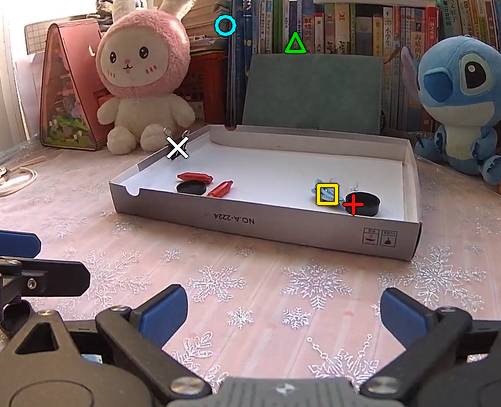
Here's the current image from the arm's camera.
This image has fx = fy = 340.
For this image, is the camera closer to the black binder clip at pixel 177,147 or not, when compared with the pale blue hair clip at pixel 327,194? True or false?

False

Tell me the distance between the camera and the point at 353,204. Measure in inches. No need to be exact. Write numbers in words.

Twelve inches

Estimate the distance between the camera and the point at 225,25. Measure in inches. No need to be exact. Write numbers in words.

Twenty-one inches

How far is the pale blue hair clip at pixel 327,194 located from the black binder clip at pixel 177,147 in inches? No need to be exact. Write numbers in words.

Eight inches

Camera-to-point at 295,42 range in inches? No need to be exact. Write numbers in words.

Twenty-one inches

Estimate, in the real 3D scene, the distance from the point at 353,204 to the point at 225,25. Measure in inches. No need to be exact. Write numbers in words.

Sixteen inches

